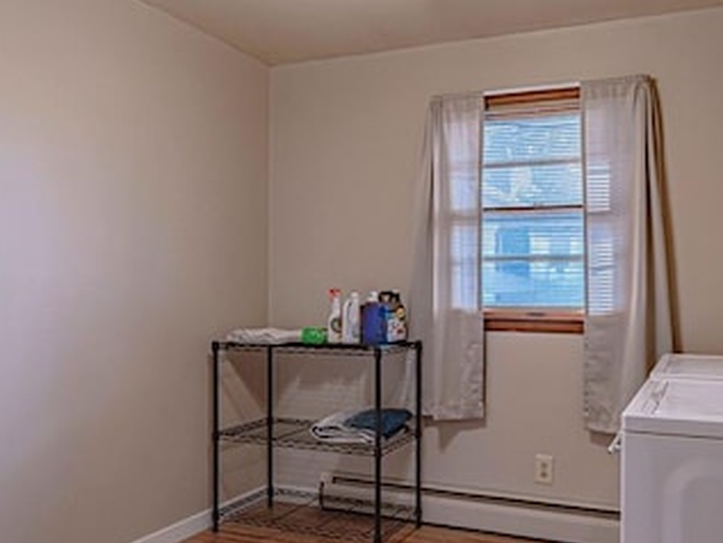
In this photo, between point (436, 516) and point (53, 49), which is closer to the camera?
point (53, 49)

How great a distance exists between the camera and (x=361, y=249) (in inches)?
126

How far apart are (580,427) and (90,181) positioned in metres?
2.19

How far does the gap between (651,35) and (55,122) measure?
7.65 ft

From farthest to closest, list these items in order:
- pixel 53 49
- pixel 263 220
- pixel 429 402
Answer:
pixel 263 220, pixel 429 402, pixel 53 49

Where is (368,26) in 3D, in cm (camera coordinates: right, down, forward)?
(5, -107, 286)

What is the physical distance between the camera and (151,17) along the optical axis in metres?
2.82

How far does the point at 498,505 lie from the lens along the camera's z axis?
2.76 metres

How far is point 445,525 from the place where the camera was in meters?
2.87

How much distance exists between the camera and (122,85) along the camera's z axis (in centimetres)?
270

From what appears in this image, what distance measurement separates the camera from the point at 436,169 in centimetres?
294

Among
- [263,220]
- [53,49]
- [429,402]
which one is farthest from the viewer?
[263,220]

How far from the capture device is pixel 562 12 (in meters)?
2.58

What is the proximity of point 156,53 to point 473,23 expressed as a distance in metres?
1.34

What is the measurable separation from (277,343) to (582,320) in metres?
1.37

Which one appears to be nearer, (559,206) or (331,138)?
(559,206)

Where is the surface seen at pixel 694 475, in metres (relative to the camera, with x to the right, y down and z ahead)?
(0.63, 0.39, 1.09)

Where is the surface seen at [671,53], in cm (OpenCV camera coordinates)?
(131, -91, 252)

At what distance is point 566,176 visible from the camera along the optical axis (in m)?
2.75

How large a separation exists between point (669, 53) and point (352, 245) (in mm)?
1691

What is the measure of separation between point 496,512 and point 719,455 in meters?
1.84

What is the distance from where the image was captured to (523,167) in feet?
9.35

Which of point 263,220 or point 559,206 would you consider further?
point 263,220
